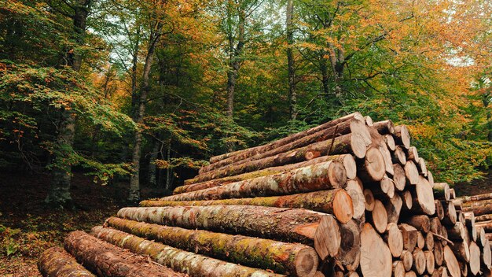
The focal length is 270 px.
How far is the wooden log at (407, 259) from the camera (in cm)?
374.2
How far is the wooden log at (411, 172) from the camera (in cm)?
410.4
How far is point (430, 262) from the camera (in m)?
4.121
